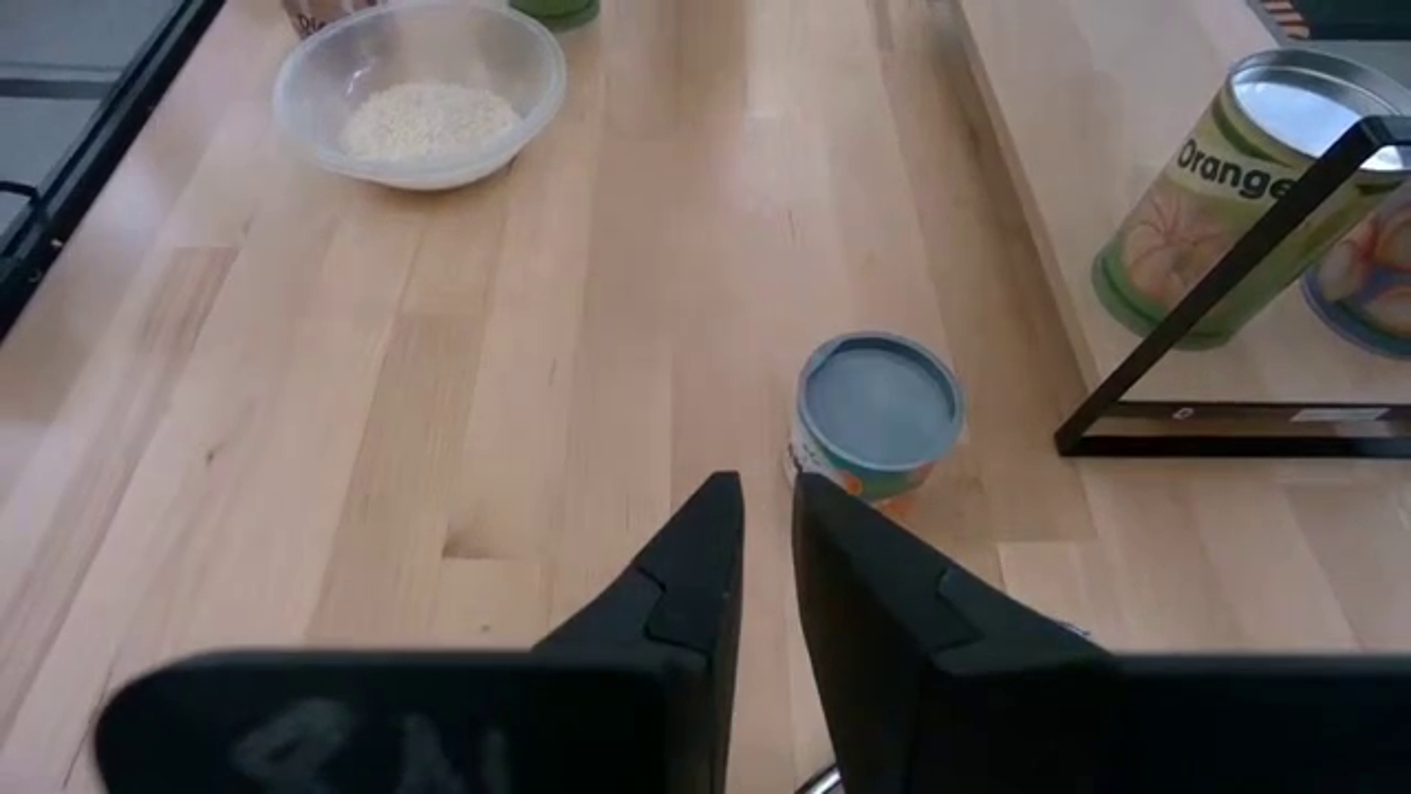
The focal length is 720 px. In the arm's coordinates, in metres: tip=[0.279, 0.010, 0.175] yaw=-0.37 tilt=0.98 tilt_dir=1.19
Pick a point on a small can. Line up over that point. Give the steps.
Small can: at (878, 404)
Going straight down, the gripper lands at: (715, 747)
Gap right in the image ≈ 0.063 m
Gap up in the image ≈ 0.117 m
Image right, in the arm's axes = (cos(yaw), sin(yaw)) = (cos(-0.37), sin(-0.37)) = (0.932, -0.362)
Image up, in the arm's axes = (-sin(yaw), cos(yaw)) = (0.362, 0.932)
Move = gap right · image right + gap up · image up = 0.063 · (0.932, -0.362) + 0.117 · (0.362, 0.932) = (0.101, 0.086) m
New position = tip + move = (0.279, 0.010) + (0.101, 0.086) = (0.380, 0.096) m
Distance to move = √(0.101² + 0.086²) = 0.133 m
Lined up to begin with (within 0.02 m)? 0.133 ≥ 0.02, so no
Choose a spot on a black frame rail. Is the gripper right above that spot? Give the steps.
Black frame rail: at (1383, 131)
Going straight down, the gripper lands at: (715, 747)
Gap right in the image ≈ 0.165 m
Gap up in the image ≈ 0.114 m
Image right, in the arm's axes = (cos(yaw), sin(yaw)) = (cos(-0.37), sin(-0.37)) = (0.932, -0.362)
Image up, in the arm's axes = (-sin(yaw), cos(yaw)) = (0.362, 0.932)
Move = gap right · image right + gap up · image up = 0.165 · (0.932, -0.362) + 0.114 · (0.362, 0.932) = (0.195, 0.047) m
New position = tip + move = (0.279, 0.010) + (0.195, 0.047) = (0.474, 0.057) m
Distance to move = √(0.195² + 0.047²) = 0.201 m
Lined up (within 0.02 m)? 0.201 ≥ 0.02, so no
